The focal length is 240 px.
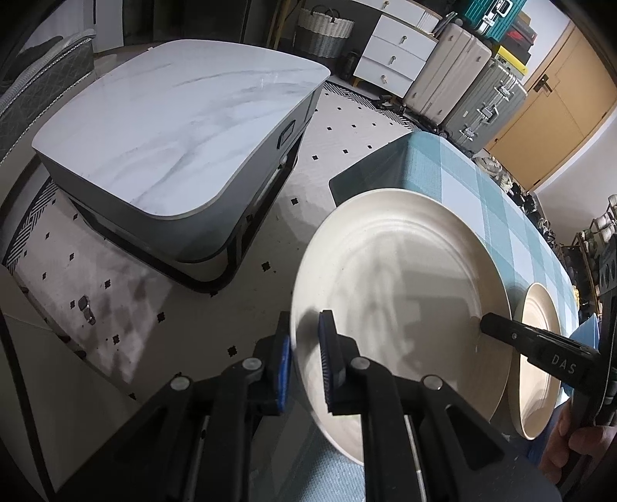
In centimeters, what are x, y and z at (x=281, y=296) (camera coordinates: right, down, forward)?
(-6.0, 9.7, 57.4)

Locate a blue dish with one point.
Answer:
(585,333)

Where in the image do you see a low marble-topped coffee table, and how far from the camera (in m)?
[172,126], 0.276 m

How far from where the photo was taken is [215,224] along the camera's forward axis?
0.981ft

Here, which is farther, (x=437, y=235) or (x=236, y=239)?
(x=236, y=239)

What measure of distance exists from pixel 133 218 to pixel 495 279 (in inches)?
16.16

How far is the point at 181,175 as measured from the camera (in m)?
0.246

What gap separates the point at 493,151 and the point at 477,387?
2.310 m

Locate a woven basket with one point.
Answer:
[323, 31]

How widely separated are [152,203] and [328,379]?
25.6cm

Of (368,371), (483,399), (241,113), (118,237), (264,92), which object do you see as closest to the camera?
(368,371)

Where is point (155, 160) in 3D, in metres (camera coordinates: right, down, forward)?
(-0.197, -0.125, 0.245)

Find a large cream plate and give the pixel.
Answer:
(402, 293)

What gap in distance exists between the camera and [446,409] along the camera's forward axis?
53mm

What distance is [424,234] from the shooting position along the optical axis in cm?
17.9

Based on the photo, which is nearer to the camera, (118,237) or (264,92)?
(264,92)

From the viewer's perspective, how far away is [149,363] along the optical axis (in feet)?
1.381

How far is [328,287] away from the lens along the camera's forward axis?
0.139 m

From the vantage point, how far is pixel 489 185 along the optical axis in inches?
11.06

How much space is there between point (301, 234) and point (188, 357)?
43.7 cm

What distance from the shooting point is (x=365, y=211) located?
159 millimetres
